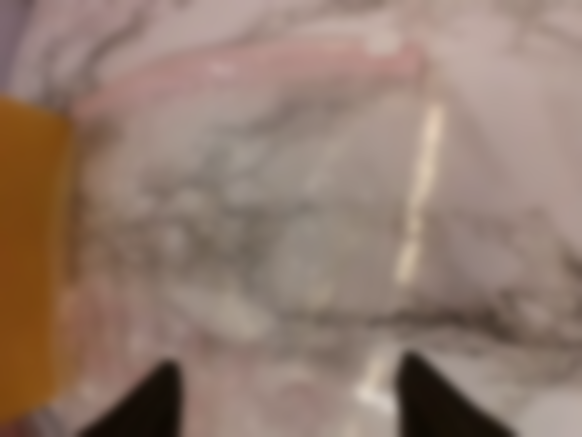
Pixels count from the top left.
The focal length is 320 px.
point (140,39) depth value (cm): 20
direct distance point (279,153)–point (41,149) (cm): 19
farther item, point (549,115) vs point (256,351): point (256,351)
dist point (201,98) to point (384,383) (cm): 17
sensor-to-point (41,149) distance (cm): 19
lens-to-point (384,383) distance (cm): 12
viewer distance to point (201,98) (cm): 17
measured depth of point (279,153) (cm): 15
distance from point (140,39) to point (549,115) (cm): 26
